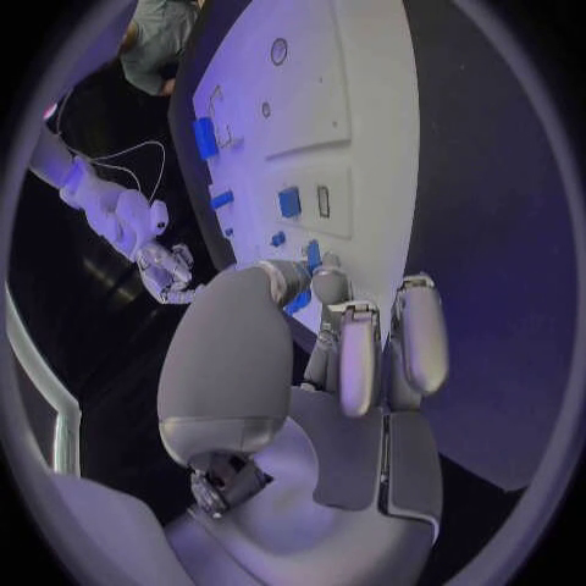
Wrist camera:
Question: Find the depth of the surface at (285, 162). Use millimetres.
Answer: Looks like 156 millimetres.

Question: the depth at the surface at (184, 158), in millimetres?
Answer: The depth is 373 millimetres.

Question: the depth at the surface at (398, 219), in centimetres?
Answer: Somewhere near 10.8 centimetres.

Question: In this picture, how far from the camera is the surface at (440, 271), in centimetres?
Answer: 10.2 centimetres.

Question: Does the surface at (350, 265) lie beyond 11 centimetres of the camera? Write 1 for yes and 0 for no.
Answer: 1

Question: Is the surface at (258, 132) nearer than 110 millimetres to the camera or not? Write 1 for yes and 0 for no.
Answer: 0

